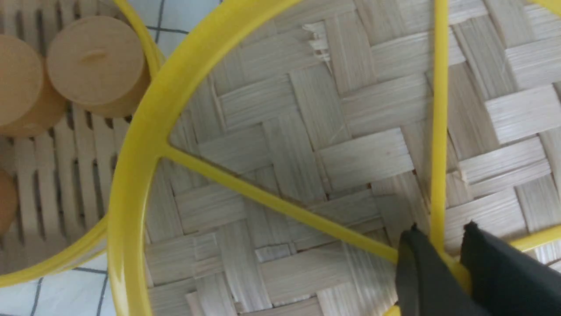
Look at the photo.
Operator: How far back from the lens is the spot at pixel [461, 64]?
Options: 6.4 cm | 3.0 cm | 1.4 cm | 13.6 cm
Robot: 13.6 cm
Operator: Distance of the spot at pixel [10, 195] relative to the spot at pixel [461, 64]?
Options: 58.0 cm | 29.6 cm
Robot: 29.6 cm
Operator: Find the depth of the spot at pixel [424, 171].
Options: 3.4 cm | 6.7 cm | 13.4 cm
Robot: 13.4 cm
